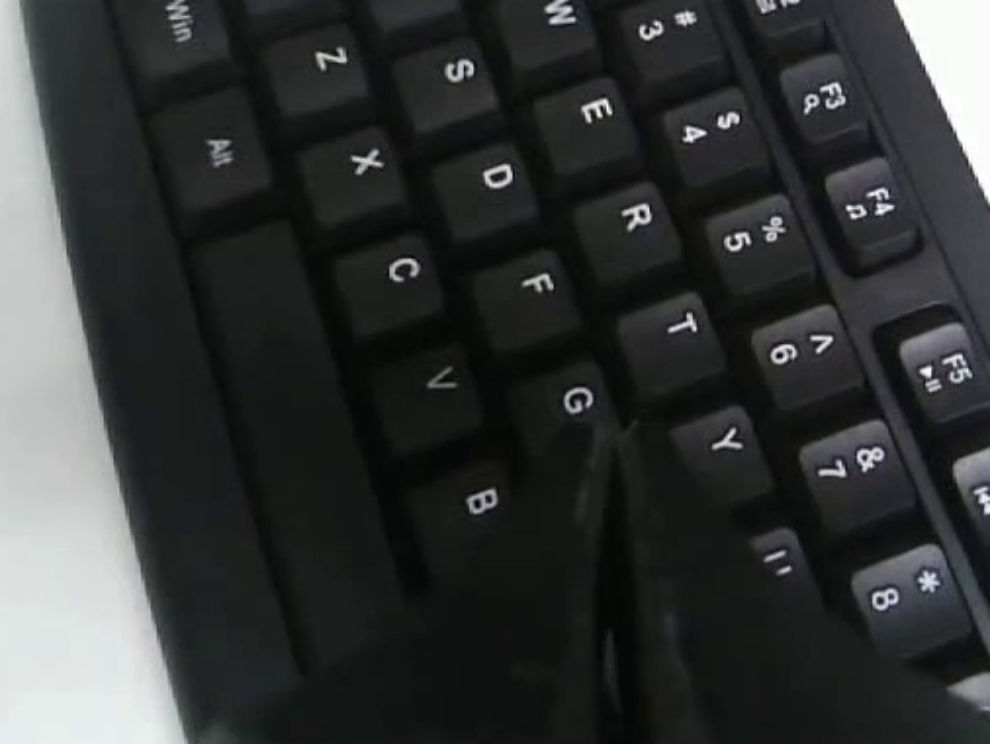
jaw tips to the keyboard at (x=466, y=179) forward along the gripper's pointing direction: 4.9cm.
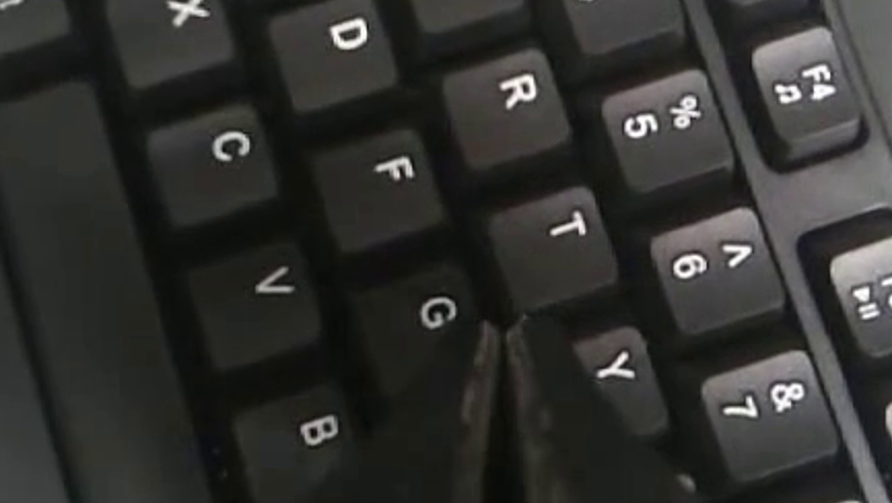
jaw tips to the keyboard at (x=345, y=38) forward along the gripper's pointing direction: 2.9cm.
